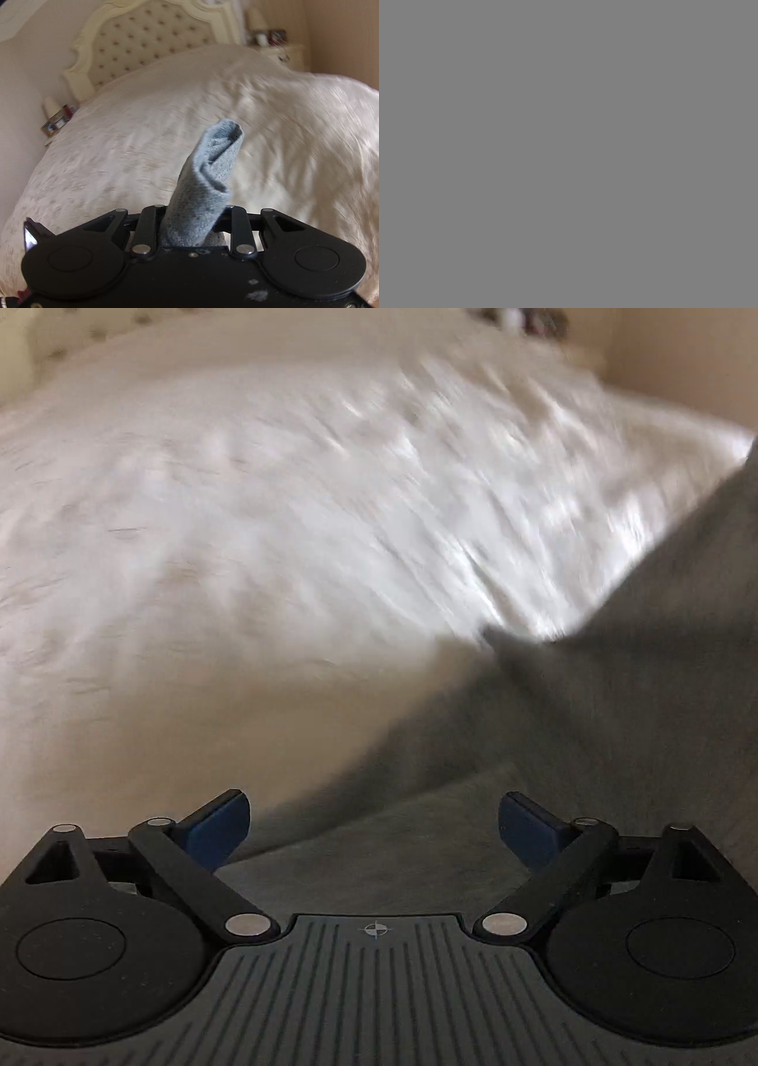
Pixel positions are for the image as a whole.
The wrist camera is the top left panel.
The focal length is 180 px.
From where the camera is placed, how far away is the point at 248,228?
7.4 centimetres

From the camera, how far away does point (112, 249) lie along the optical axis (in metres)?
0.053

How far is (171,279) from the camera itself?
0.140 ft

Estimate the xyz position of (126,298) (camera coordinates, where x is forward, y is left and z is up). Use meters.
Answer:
(0.036, 0.019, -0.039)

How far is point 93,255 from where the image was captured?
47 millimetres

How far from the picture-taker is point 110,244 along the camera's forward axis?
0.055 metres

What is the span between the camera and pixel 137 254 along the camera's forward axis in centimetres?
5.4

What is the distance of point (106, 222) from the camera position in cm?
7.9

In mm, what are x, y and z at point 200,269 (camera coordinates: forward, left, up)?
(48, -2, -34)

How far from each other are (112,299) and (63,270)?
0.86 inches

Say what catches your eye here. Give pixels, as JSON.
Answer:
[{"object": "pants", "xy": [208, 175]}, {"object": "white bedspread", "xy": [142, 142]}, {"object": "cream tufted headboard", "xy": [142, 40]}]

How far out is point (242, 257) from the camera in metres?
0.053

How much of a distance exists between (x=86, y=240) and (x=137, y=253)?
2.2 centimetres
